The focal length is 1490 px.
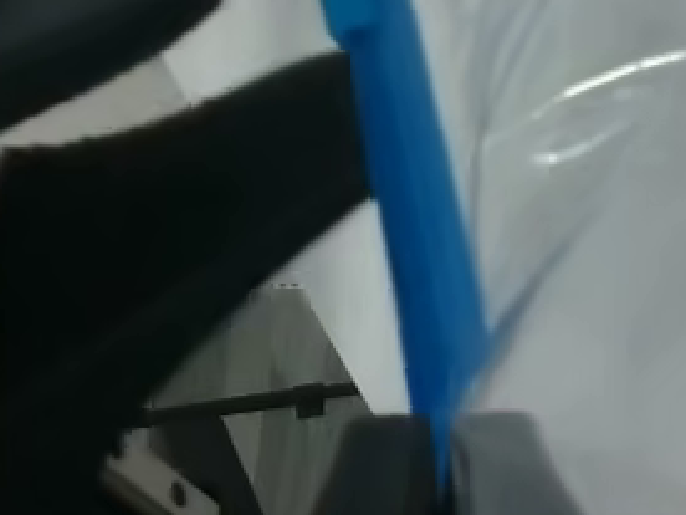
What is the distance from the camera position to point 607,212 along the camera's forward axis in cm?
37.2

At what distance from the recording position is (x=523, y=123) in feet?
1.334

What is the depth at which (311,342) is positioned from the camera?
0.552 m

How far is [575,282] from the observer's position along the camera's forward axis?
1.269ft

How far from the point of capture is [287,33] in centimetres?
55.8

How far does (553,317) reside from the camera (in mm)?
398

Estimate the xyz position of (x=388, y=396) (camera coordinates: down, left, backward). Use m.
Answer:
(0.045, -0.015, -0.495)

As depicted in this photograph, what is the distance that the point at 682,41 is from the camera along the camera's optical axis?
34.0 cm

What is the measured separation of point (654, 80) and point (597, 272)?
5.3cm

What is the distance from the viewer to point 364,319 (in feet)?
1.673

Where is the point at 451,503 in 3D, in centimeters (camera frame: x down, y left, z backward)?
(1.6, -0.7, -10.2)

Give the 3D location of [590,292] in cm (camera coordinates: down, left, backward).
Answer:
(0.9, -6.3, -38.1)

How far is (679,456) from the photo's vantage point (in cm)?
35.0

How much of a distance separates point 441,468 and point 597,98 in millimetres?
278
